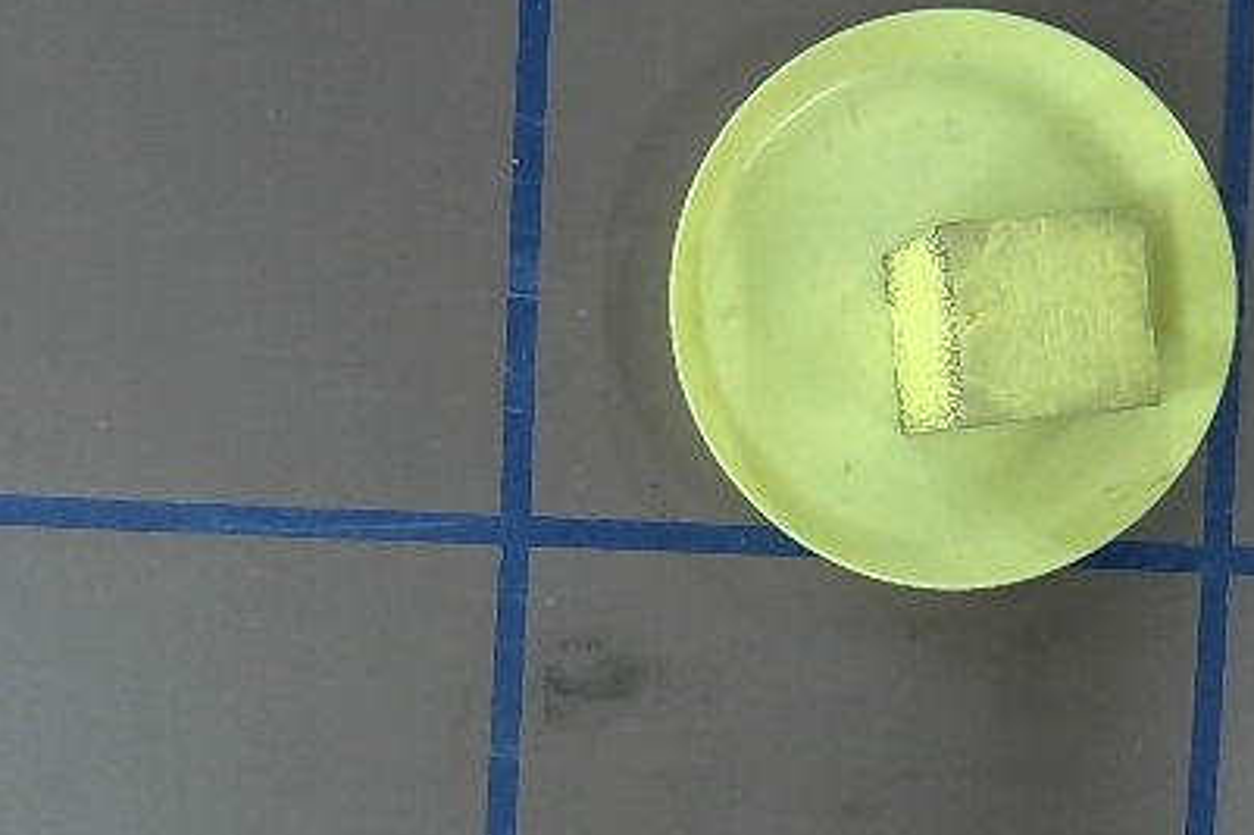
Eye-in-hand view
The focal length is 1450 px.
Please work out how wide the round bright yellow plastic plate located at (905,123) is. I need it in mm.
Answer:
183 mm
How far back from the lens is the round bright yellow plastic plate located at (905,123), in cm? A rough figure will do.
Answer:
47 cm
